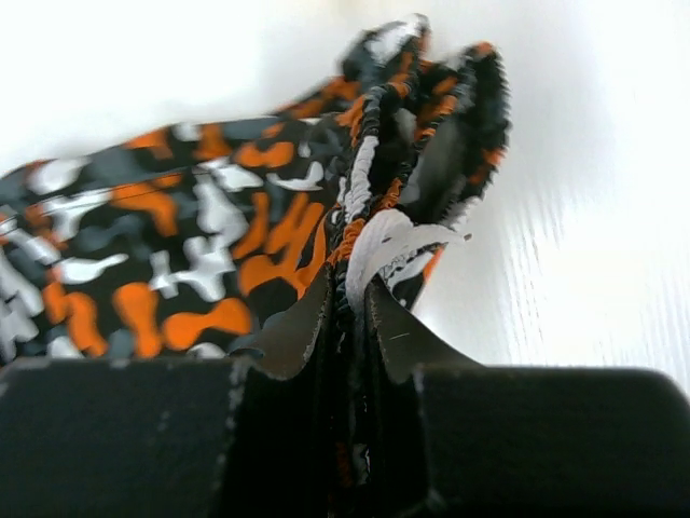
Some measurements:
At what distance from the camera does the spot at (634, 250) appear? 249 millimetres
Which is at less depth: the spot at (519, 416) or the spot at (584, 317)? the spot at (519, 416)
Depth to the spot at (658, 121), please. 248 millimetres
dist the spot at (550, 118) to the spot at (634, 250)? 96 millimetres
how far away is the spot at (514, 97) from the camera in this shot 265 millimetres
depth of the spot at (265, 198) 263 millimetres
how far away is the spot at (550, 118) from the camera in this shot 261 millimetres
